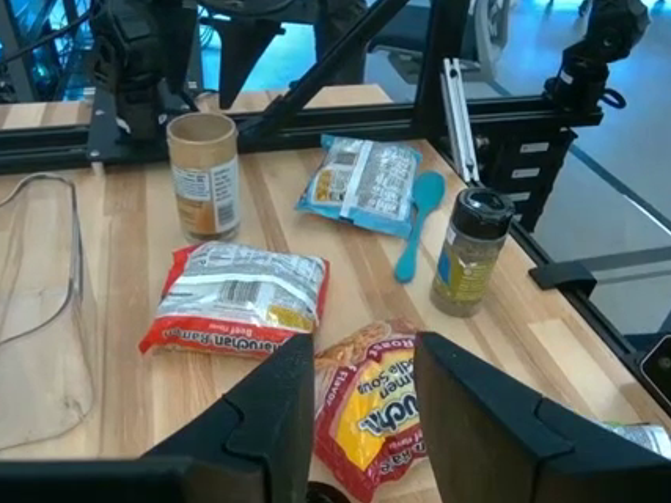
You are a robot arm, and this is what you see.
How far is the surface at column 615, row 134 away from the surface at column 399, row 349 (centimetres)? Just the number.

272.3

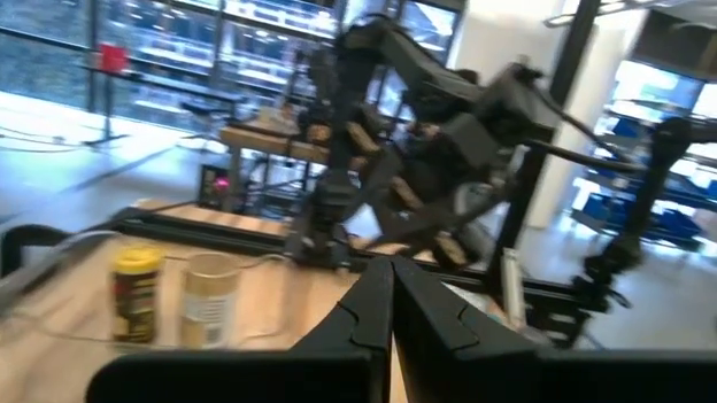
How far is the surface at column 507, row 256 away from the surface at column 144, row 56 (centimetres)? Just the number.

446.8

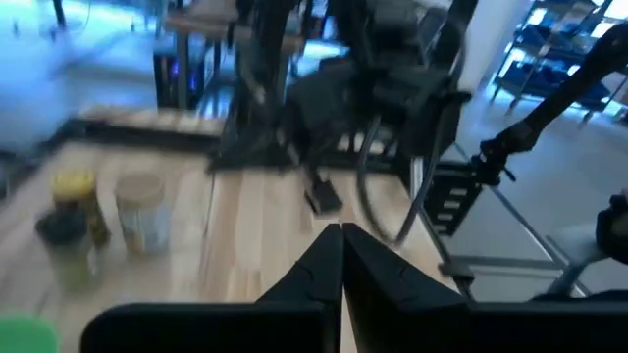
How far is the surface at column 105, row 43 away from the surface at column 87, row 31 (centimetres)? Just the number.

40.0

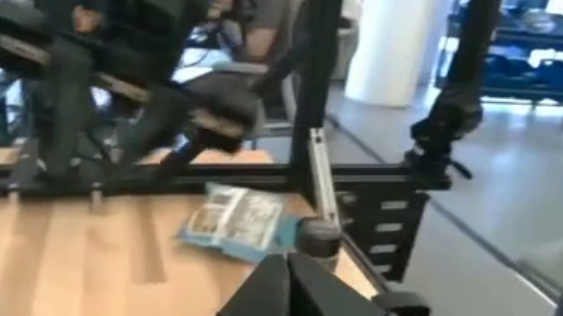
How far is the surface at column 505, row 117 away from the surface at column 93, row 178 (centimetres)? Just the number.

499.6

